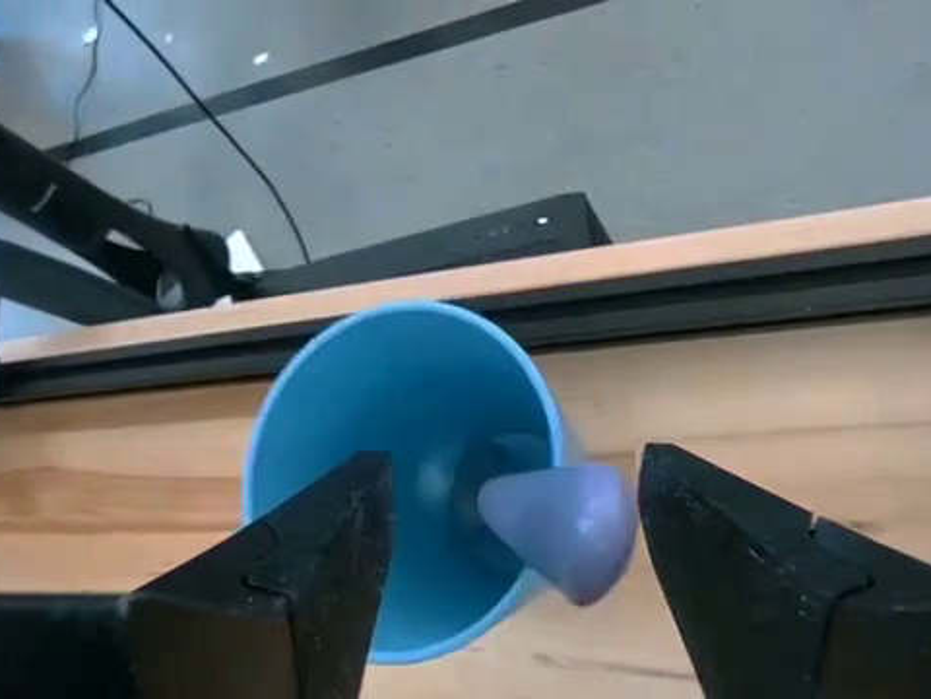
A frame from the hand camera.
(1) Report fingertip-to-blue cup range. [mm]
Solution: Around 75 mm, I'd say.
